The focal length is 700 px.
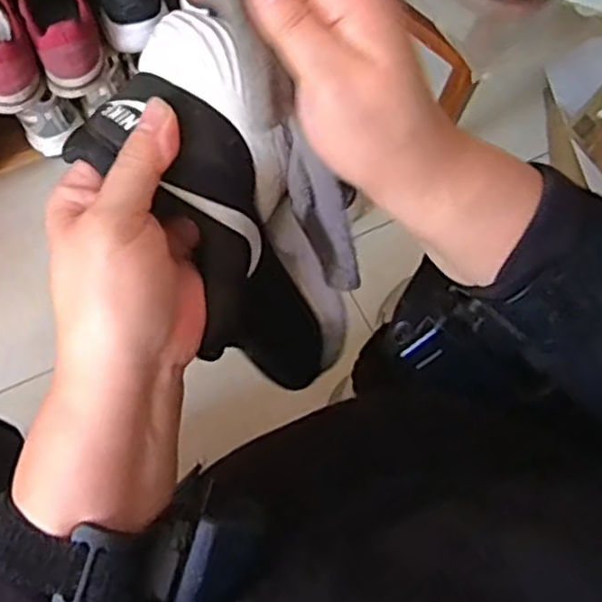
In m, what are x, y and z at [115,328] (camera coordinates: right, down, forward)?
(-0.075, 0.010, 0.282)

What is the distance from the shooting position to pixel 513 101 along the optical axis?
1271 millimetres

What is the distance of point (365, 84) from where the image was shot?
27.4 centimetres

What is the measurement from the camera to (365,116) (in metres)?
0.283

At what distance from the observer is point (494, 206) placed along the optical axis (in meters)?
0.312

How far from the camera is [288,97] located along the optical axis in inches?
11.79

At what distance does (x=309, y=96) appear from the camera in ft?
0.936

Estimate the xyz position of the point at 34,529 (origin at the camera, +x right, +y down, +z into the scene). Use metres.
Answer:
(-0.109, 0.089, 0.298)

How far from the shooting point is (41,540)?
11.69 inches

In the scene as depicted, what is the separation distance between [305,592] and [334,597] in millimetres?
13

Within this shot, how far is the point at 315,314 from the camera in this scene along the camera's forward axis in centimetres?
43.2

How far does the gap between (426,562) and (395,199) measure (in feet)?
0.453

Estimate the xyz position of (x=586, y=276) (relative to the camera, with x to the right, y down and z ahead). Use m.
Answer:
(0.123, -0.015, 0.330)

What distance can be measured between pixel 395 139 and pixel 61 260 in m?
0.148

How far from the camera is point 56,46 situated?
2.627ft
